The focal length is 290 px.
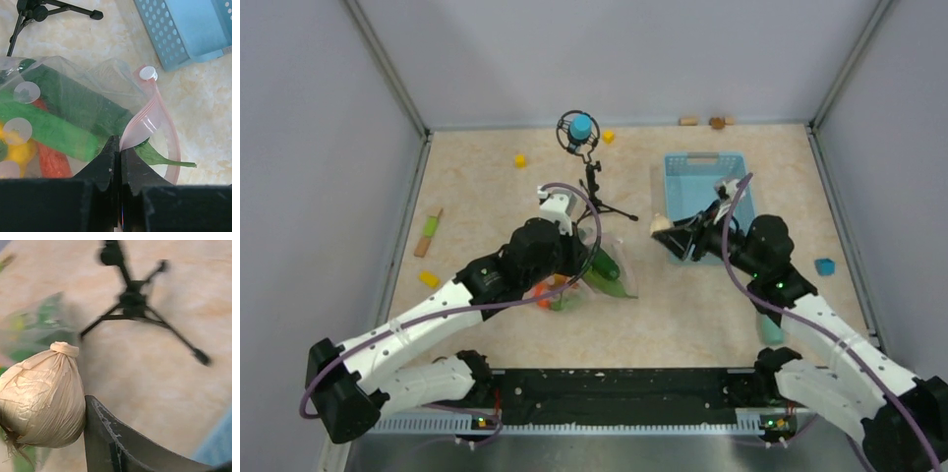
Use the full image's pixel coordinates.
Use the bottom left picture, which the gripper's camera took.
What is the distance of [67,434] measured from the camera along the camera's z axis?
0.420 ft

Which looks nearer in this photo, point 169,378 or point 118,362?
point 169,378

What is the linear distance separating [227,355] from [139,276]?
0.656 ft

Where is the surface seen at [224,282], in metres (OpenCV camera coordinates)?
(0.145, -0.102, 0.445)

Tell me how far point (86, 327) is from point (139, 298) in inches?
4.86

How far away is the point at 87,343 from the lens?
1.512 feet

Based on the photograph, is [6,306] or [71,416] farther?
[6,306]

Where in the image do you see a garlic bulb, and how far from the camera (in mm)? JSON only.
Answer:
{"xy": [40, 397], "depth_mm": 120}

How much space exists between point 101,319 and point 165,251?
0.182 metres

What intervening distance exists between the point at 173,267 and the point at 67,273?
0.662 feet

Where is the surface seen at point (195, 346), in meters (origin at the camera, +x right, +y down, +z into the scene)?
(0.098, -0.012, 0.403)

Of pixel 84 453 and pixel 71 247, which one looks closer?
pixel 84 453

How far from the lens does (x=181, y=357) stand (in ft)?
1.312

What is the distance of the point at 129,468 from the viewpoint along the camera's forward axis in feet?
0.229

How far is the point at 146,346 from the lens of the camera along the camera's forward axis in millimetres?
425

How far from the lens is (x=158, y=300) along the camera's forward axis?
0.463m

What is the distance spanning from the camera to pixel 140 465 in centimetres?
6.7

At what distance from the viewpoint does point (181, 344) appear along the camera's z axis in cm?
41.1
